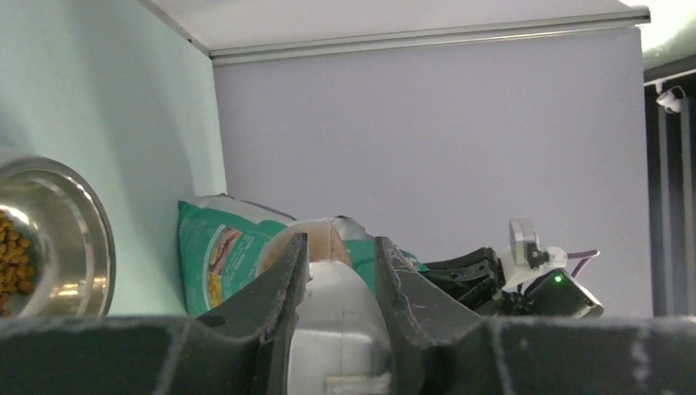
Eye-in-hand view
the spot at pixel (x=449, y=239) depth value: 925 mm
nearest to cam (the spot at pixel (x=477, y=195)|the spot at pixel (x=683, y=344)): the spot at pixel (x=683, y=344)
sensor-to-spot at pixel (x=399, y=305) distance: 85 mm
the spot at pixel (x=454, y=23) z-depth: 841 mm
